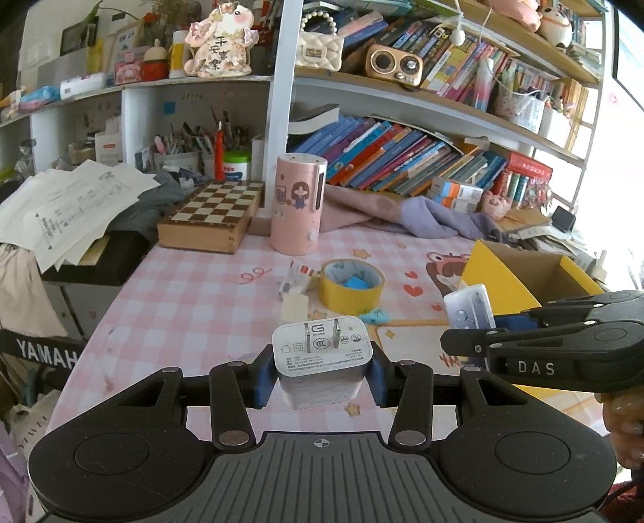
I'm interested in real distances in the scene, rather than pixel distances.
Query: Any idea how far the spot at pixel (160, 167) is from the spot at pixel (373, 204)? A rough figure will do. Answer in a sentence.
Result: The vector from the spot at pixel (160, 167) to the spot at pixel (373, 204) has a length of 23 inches.
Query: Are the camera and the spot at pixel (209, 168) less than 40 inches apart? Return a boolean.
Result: True
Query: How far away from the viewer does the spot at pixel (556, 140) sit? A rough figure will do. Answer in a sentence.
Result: The spot at pixel (556, 140) is at a depth of 24 inches.
